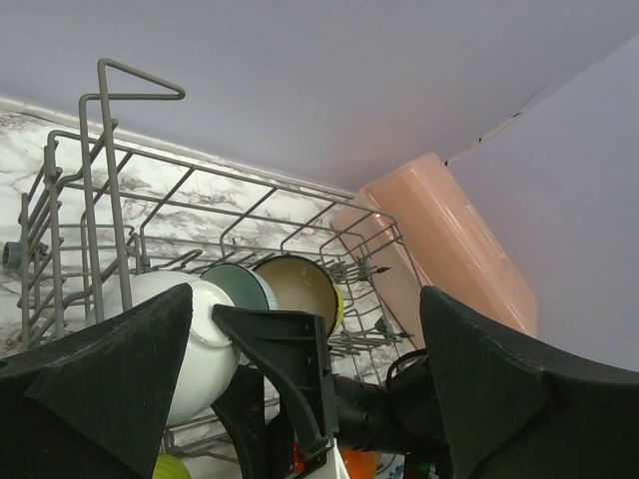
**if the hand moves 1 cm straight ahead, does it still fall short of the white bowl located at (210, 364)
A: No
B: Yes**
B

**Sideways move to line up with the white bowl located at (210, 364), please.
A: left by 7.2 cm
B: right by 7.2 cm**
A

